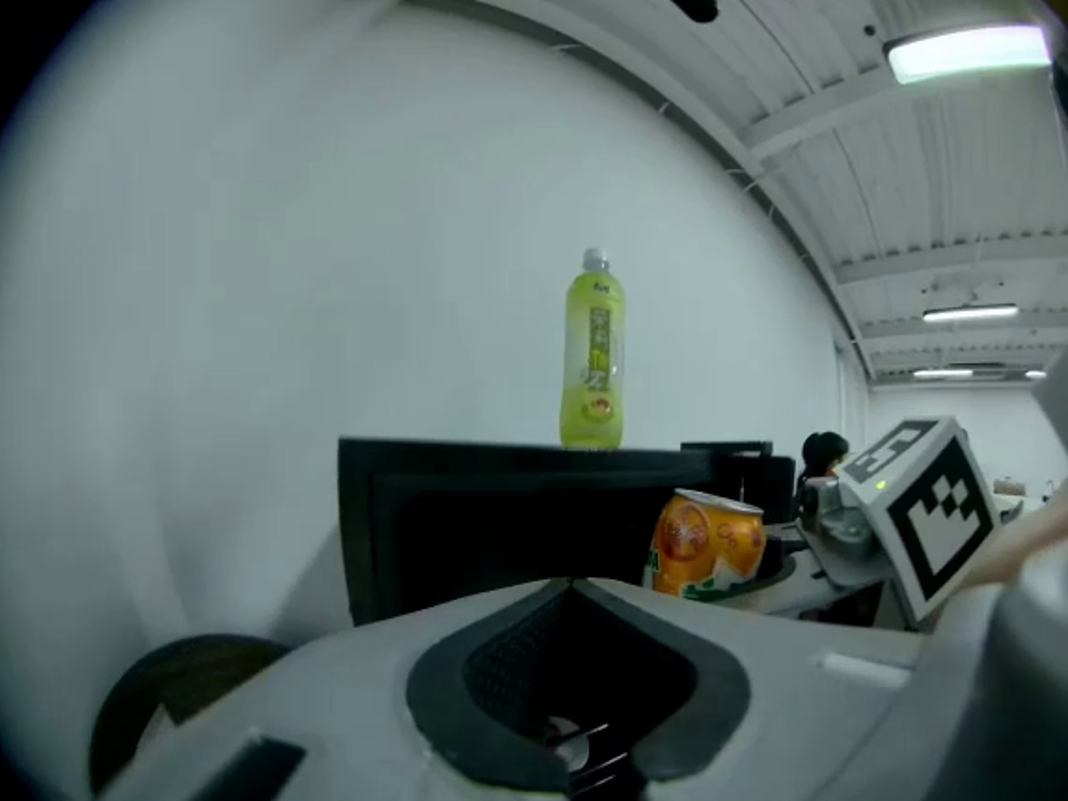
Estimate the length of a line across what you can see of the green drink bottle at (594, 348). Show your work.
Actual span: about 5.4 cm
Opposite edges: (564, 348), (620, 348)
Span in pixels = 620 - 564 = 56 px
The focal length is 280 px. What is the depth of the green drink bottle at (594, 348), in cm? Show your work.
Distance from the camera = focal length * actual span / span in pixels = 280 * 5.4 / 56 = 27.0 cm
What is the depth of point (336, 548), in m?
0.425
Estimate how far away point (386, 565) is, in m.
0.151
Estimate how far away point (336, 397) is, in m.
0.421
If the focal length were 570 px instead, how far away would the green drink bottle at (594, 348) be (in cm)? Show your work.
Distance from the camera = focal length * actual span / span in pixels = 570 * 5.4 / 56 = 55.0 cm
